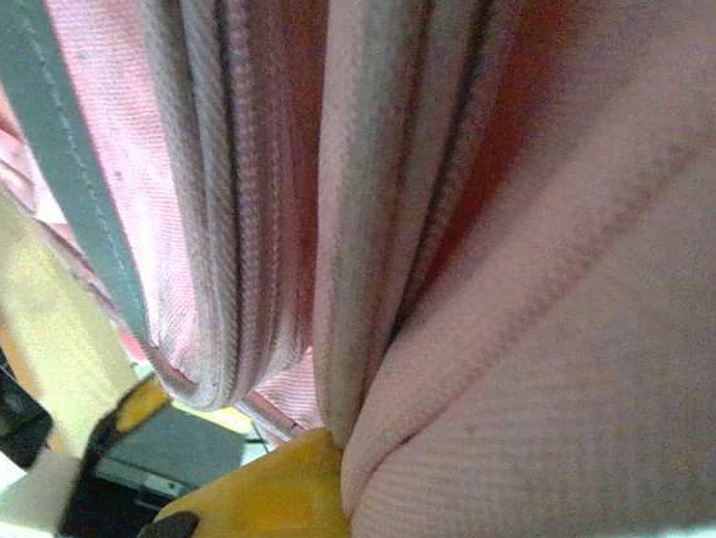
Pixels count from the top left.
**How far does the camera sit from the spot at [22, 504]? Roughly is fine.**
194 mm.

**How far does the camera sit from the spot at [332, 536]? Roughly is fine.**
59 mm.

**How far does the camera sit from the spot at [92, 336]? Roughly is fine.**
651 mm.

